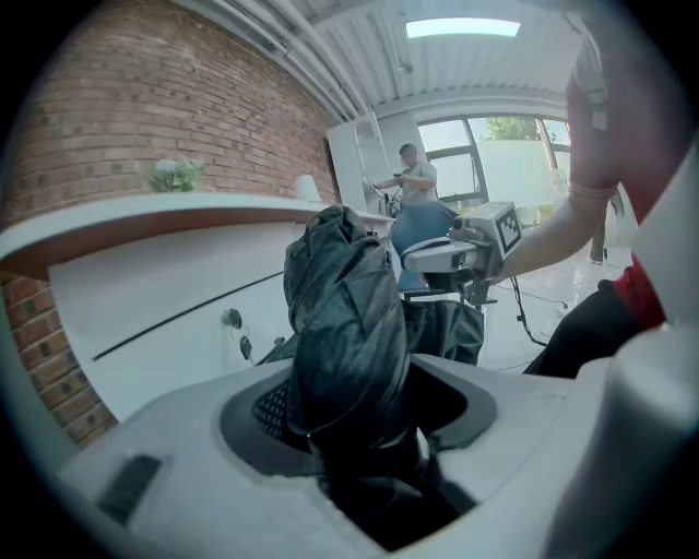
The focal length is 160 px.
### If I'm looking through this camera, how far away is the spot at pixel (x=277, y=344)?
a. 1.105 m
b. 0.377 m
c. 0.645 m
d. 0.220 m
d.

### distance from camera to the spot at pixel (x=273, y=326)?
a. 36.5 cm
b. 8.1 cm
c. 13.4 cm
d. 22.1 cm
d.

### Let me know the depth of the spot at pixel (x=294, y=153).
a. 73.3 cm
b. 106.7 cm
b.

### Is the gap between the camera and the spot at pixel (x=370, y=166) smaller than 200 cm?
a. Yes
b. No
a.

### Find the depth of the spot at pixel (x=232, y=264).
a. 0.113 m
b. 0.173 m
b.

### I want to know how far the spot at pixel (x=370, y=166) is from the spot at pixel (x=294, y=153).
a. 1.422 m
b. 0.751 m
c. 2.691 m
b.

